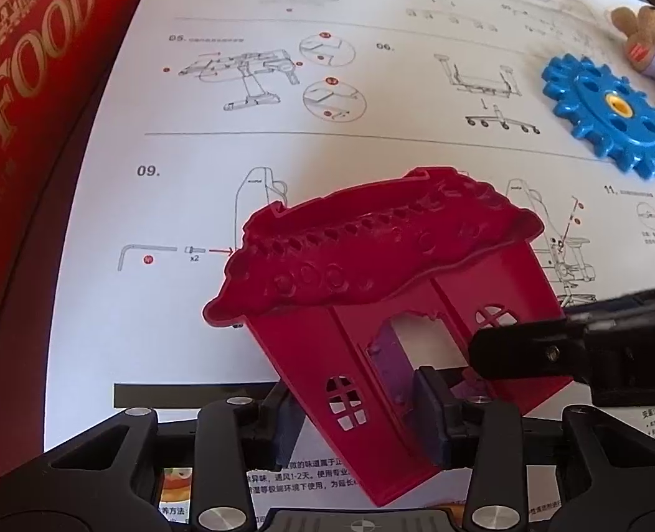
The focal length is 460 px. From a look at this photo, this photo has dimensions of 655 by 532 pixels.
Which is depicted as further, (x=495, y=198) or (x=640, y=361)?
(x=495, y=198)

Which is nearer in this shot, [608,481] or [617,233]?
[608,481]

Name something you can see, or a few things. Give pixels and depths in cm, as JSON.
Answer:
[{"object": "blue gear", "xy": [611, 117], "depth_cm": 27.8}, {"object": "instruction sheet", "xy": [402, 55], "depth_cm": 28.3}, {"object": "red toy house", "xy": [390, 310], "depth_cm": 14.5}]

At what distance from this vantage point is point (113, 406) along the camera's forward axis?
156 mm

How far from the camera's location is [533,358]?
12.2cm

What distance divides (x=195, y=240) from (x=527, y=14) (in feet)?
1.195

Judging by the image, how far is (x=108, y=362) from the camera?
6.45 inches

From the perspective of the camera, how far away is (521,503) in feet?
0.201

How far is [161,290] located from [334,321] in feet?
0.273

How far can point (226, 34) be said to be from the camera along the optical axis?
0.878 ft

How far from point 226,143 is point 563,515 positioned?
8.36 inches

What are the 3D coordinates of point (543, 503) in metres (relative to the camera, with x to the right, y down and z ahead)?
(0.084, 0.094, 0.151)

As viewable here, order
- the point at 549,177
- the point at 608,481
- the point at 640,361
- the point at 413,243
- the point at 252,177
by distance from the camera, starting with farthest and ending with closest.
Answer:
the point at 549,177 > the point at 252,177 > the point at 413,243 > the point at 640,361 > the point at 608,481

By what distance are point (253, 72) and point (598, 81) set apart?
25.5cm

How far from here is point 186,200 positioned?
0.669 ft

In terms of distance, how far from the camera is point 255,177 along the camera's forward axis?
8.50 inches

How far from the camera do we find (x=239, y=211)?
0.205 meters

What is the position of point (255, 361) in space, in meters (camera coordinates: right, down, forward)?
(-0.028, 0.036, 0.174)
